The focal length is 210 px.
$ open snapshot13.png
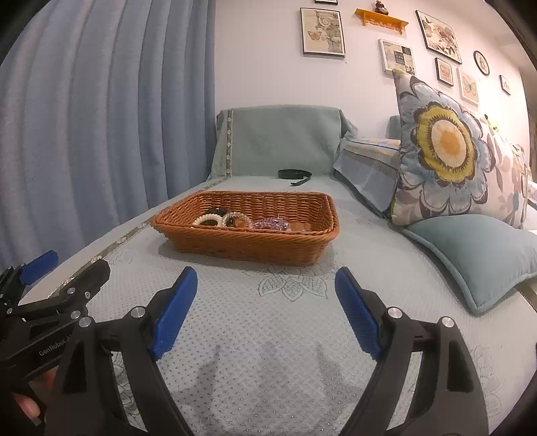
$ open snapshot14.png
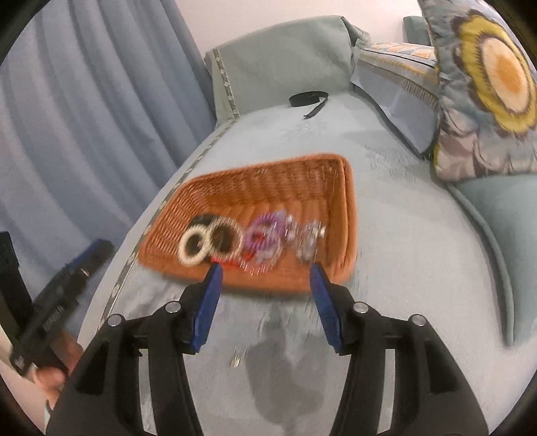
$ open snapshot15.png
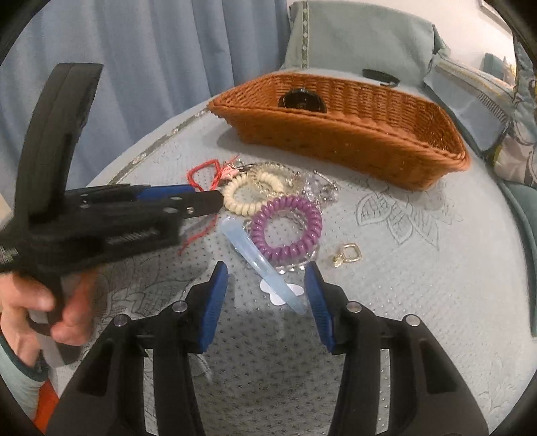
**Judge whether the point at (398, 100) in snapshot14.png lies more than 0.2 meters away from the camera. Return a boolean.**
true

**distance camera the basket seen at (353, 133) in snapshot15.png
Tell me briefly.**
Estimated at 0.142 meters.

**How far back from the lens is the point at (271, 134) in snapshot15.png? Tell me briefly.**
Around 0.215 meters.

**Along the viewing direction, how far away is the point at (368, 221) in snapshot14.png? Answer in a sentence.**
The depth is 0.252 meters.

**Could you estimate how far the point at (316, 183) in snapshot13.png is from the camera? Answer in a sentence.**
The camera is 0.896 meters from the point at (316, 183) in snapshot13.png.

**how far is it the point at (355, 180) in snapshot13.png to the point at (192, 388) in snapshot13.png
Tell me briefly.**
Around 0.837 meters, point to point.

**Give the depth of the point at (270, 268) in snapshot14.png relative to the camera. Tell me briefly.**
Somewhere near 0.228 meters.

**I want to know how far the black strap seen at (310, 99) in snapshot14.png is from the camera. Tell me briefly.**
Around 0.792 meters.

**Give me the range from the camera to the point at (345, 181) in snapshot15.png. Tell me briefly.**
Roughly 0.188 meters.

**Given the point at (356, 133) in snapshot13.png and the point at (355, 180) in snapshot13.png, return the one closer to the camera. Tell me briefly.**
Closer: the point at (355, 180) in snapshot13.png

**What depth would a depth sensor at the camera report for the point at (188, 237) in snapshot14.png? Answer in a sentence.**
The camera is 0.270 meters from the point at (188, 237) in snapshot14.png.

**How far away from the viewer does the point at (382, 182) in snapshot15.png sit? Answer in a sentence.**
It's roughly 0.185 meters from the lens.

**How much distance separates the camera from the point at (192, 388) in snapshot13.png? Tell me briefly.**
About 0.116 meters.

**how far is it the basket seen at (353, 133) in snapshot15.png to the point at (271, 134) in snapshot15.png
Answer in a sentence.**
That's roughly 0.099 meters.

